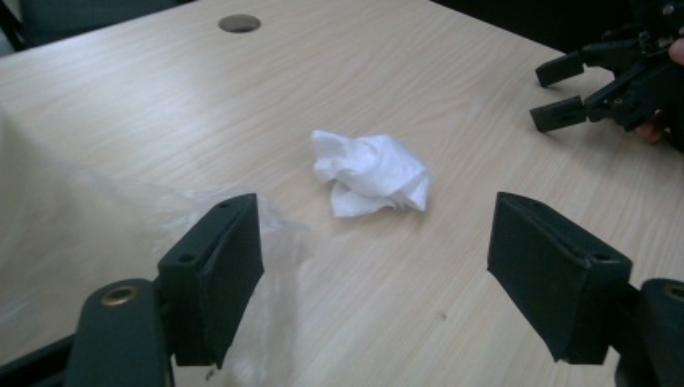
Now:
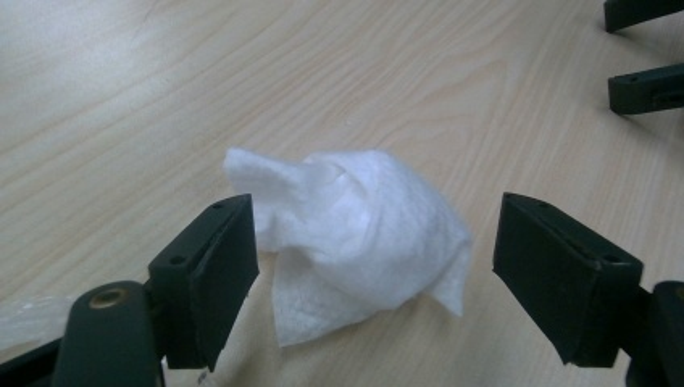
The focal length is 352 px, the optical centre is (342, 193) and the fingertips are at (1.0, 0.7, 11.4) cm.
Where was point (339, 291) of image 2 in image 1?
[363, 195]
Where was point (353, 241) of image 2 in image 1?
[370, 165]
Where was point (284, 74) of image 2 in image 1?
[335, 109]
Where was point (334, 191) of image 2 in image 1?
[362, 148]
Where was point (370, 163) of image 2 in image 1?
[379, 139]
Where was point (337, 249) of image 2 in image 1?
[361, 169]
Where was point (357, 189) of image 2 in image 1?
[372, 150]
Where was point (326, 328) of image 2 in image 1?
[358, 214]
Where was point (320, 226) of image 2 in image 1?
[354, 161]
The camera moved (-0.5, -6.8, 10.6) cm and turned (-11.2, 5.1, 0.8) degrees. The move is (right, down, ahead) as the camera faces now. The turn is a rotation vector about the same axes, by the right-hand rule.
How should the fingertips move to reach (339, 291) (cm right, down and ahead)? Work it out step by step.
In image 1: (363, 195)
Lens distortion: small
With the camera's turn undone = (363, 195) rotated by (11.2, -5.1, -0.8) degrees = (331, 125)
Shift in y = 125 - 291 = -166 px
Pixels from centre = 125 - 193 = -68 px
Depth = (focal length · move down - pixels from centre · move ahead) / shift = (352 · (-6.8) - (-68) · 10.6) / (-166) = (-2393.6 - (-720.8)) / (-166) = -1672.8 / (-166) = 10.1 cm
Right of the camera = (x - centre x) · depth / focal length = (339 - 342) · 10.1 / 352 = -0.1 cm
Down from the camera = (y - centre y) · depth / focal length = (291 - 193) · 10.1 / 352 = 2.8 cm
Offset = (right, down, depth) - fingertips = (-0.1, 2.8, 10.1) - (1.0, 0.7, 11.4) = (-1.1, 2.1, -1.3) cm
If I closed now, would that point be between the fingertips? maybe
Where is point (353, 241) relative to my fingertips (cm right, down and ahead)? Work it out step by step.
In image 1: (370, 165)
Lens distortion: small
With the camera's turn undone = (370, 165) rotated by (11.2, -5.1, -0.8) degrees = (338, 94)
Shift in y = 94 - 241 = -147 px
Pixels from centre = 94 - 193 = -99 px
Depth = (focal length · move down - pixels from centre · move ahead) / shift = (352 · (-6.8) - (-99) · 10.6) / (-147) = (-2393.6 - (-1049.4)) / (-147) = -1344.2 / (-147) = 9.1 cm
Right of the camera = (x - centre x) · depth / focal length = (353 - 342) · 9.1 / 352 = 0.3 cm
Down from the camera = (y - centre y) · depth / focal length = (241 - 193) · 9.1 / 352 = 1.2 cm
Offset = (right, down, depth) - fingertips = (0.3, 1.2, 9.1) - (1.0, 0.7, 11.4) = (-0.7, 0.5, -2.3) cm
If I closed now, would that point be between the fingertips? yes
